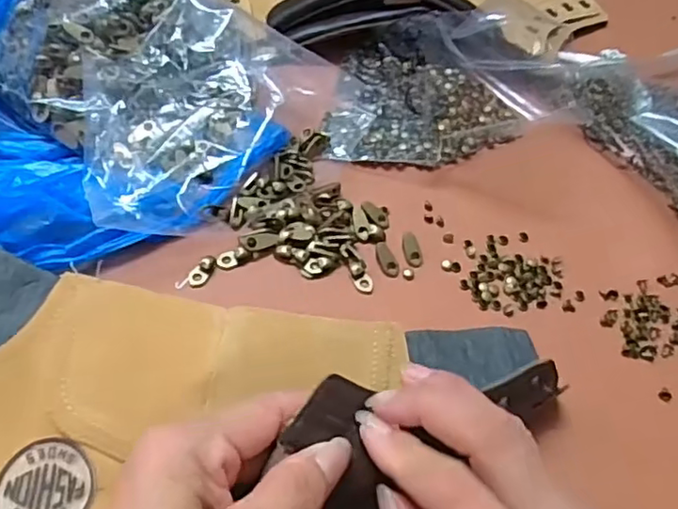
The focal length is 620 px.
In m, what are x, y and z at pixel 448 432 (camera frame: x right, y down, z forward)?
(0.037, 0.061, 0.215)

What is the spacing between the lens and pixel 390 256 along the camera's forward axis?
0.326 metres

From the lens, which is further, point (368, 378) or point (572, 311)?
point (572, 311)

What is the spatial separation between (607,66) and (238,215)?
0.259 meters

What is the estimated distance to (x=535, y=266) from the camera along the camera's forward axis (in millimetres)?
332

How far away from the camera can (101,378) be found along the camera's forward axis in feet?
0.870

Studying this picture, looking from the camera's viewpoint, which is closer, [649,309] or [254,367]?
[254,367]

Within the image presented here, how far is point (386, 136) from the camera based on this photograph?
1.207ft

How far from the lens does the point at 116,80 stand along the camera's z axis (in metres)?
0.350

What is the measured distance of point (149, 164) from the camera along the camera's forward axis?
338 millimetres

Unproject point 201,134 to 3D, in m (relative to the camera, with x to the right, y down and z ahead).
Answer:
(-0.080, -0.070, 0.355)

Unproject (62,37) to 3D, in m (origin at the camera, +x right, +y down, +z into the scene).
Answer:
(-0.159, -0.125, 0.344)

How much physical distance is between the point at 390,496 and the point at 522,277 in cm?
14.9

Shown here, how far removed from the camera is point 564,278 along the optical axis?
331 millimetres

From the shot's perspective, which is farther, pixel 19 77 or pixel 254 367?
pixel 19 77

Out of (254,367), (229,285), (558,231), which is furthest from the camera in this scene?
(558,231)

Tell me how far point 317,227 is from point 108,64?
6.19 inches

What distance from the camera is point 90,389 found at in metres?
0.264

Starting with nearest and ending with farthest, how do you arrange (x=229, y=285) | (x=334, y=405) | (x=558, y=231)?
(x=334, y=405) → (x=229, y=285) → (x=558, y=231)

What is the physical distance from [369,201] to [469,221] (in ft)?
0.188

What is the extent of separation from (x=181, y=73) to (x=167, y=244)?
0.112 metres

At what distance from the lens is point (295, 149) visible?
1.141 feet

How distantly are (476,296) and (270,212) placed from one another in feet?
0.384
